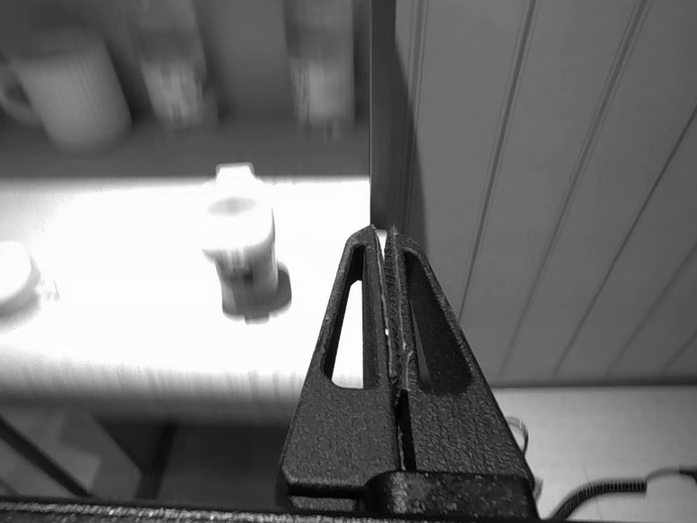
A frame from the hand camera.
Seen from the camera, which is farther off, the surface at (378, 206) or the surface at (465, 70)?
the surface at (378, 206)
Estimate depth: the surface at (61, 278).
0.379m
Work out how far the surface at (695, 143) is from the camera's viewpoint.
0.353m
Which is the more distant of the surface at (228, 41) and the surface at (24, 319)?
the surface at (228, 41)
